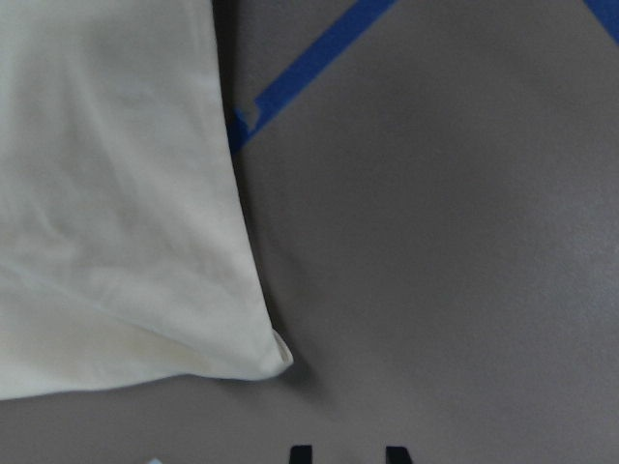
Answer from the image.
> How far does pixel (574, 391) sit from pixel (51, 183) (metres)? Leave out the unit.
0.239
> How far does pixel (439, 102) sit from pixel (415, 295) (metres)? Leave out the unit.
0.079
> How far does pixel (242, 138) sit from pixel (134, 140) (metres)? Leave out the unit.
0.044
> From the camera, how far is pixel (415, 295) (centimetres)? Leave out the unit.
18.8
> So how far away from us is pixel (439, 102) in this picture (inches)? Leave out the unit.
6.8
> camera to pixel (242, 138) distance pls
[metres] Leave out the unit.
0.181
